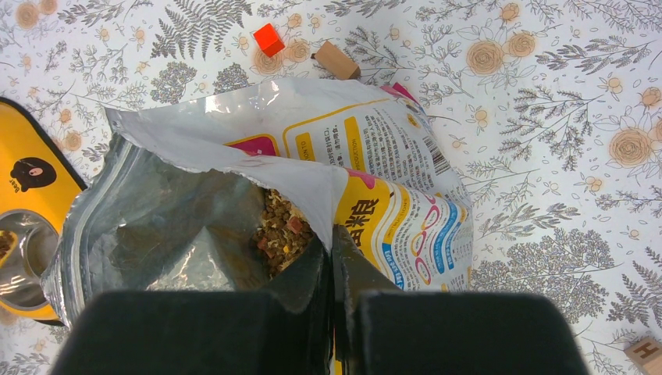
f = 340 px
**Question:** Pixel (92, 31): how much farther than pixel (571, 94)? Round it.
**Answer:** 0.11 m

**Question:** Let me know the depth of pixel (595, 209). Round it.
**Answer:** 0.37 m

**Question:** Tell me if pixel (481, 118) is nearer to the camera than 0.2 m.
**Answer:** No

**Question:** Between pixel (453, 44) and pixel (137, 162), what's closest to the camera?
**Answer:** Pixel (137, 162)

